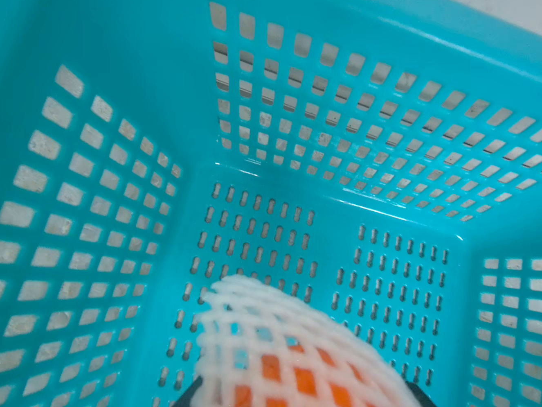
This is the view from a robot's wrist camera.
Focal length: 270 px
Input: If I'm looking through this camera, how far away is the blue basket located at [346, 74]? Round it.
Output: 11 centimetres
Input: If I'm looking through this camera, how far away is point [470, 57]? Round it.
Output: 9 centimetres
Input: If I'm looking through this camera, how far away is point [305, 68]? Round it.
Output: 11 centimetres
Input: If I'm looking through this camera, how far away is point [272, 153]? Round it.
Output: 16 centimetres
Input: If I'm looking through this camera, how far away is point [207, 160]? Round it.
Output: 18 centimetres
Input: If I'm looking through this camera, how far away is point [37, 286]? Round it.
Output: 10 centimetres
